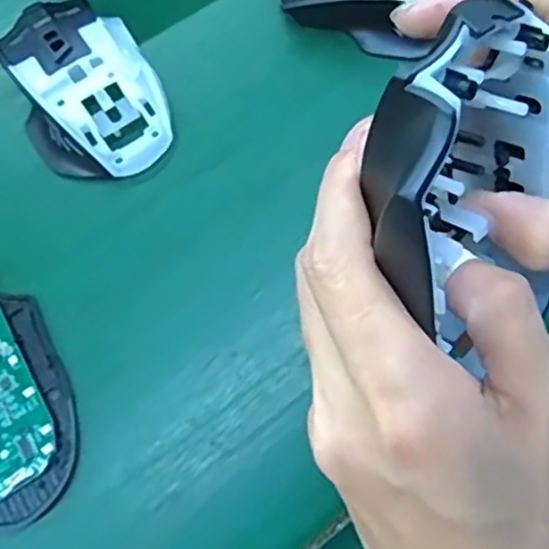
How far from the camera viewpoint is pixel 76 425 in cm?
35.2

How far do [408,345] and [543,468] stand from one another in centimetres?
4.9

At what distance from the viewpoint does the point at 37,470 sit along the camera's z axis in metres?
0.342

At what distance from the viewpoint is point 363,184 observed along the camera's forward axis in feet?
0.559

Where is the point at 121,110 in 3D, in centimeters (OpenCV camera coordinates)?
(-8.0, -8.9, 37.5)

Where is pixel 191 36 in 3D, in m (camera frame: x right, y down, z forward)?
(-0.047, -0.139, 0.396)

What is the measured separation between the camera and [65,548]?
34.0 cm

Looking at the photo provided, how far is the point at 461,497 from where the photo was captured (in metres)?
0.165

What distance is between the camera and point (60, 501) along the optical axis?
1.125 feet

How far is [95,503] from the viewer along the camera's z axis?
34.4 cm

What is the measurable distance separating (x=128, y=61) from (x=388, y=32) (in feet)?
0.474

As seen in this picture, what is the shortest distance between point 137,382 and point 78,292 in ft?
0.177

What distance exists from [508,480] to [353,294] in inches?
2.25

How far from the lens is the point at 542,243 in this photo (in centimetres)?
18.0

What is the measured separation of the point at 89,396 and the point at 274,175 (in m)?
0.143

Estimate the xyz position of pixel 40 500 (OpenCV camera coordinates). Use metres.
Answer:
(-0.098, 0.094, 0.342)

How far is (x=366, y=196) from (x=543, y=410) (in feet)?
0.226

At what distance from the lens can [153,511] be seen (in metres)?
0.346
